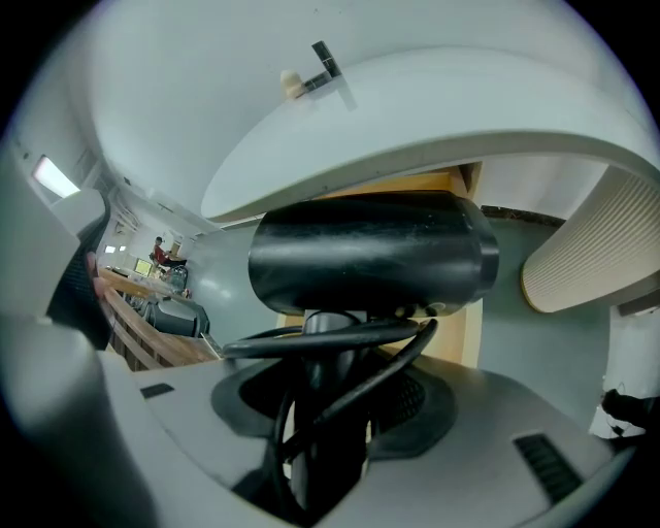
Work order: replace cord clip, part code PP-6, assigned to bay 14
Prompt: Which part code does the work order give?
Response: The part code is PP-6.

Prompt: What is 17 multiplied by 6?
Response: It's 102.

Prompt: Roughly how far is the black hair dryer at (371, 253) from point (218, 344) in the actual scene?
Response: 1.908 metres

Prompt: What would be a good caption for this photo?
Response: A wide-angle view of a black hair dryer with its cord wrapped around the handle.

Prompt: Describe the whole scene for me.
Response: A fisheye camera looks out over a room, with a black, hair-dryer-like object and its cord close to the lens. Pale curved surfaces surround it, and a ribbed cream column stands on the right. On the left, the room stretches back to a person in red.

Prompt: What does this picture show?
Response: It shows a black cylindrical device with a wrapped cord, seen up close through a wide-angle lens in a pale-walled room.

